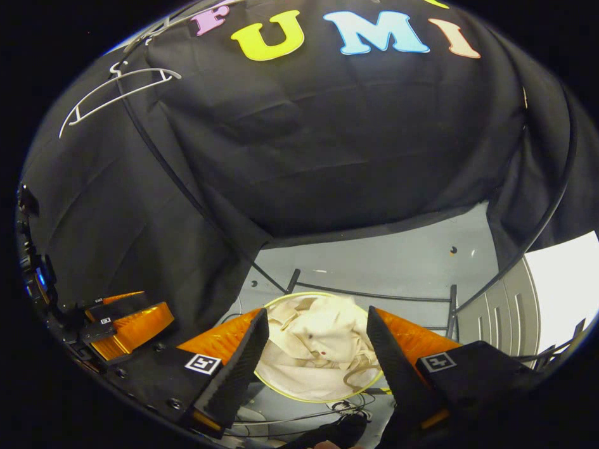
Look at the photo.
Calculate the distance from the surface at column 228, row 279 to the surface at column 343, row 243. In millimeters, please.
Roughly 859 millimetres.

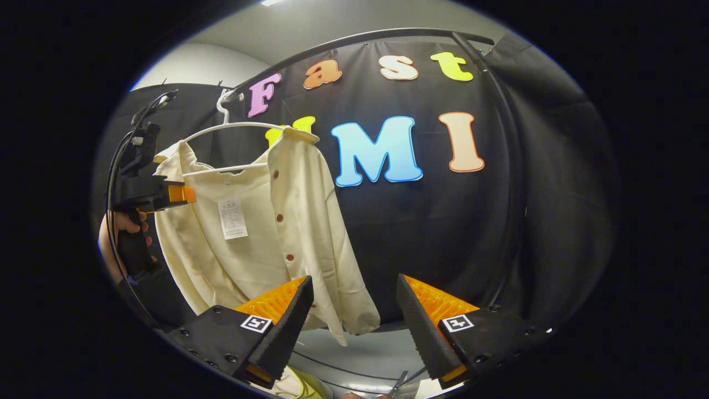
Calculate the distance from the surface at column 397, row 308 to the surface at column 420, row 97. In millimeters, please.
Roughly 1299 millimetres.

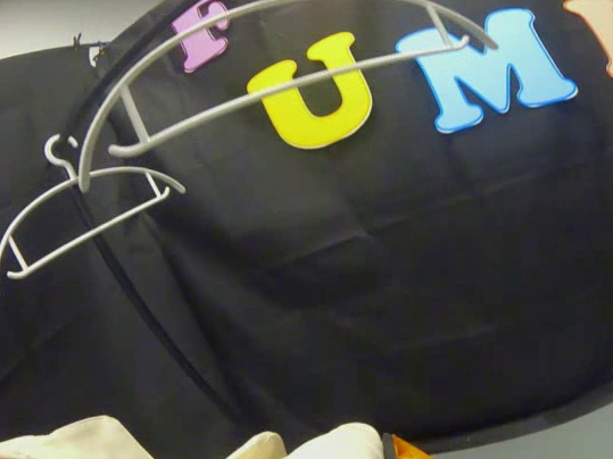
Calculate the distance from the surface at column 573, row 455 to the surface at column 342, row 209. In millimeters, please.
Roughly 1134 millimetres.

